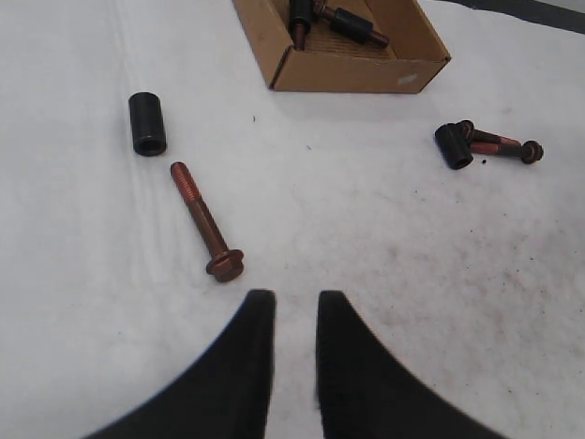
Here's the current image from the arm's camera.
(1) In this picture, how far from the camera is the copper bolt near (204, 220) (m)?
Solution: 0.246
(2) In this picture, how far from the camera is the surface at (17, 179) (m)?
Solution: 0.227
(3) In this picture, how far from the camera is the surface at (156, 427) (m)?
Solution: 0.062
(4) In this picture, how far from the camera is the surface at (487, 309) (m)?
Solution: 0.305
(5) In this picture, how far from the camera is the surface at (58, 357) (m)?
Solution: 0.197
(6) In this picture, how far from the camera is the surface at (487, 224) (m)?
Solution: 0.349
